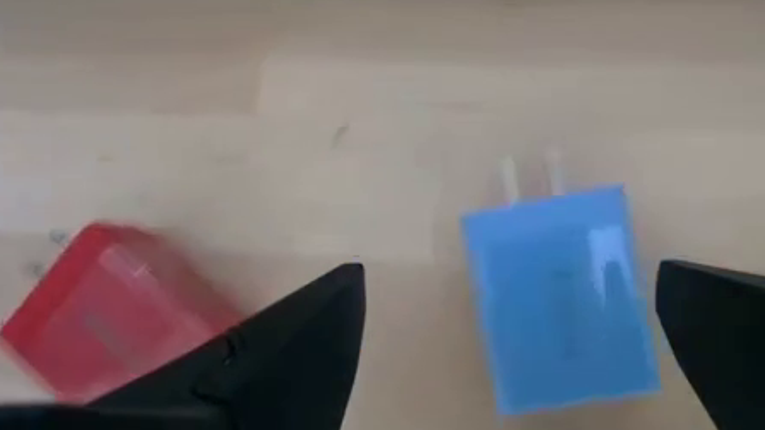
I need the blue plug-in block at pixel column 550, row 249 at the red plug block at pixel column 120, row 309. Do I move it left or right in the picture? left
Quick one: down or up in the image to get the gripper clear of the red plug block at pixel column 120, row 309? up
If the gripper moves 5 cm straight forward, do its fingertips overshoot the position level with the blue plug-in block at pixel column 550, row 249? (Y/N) Y
